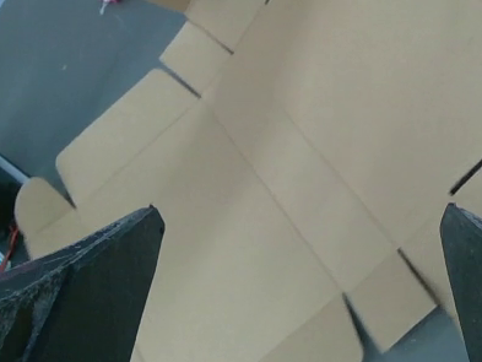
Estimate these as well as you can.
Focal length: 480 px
Check whether the box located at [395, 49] sits less than 200 millimetres away from the jaw tips. Answer: No.
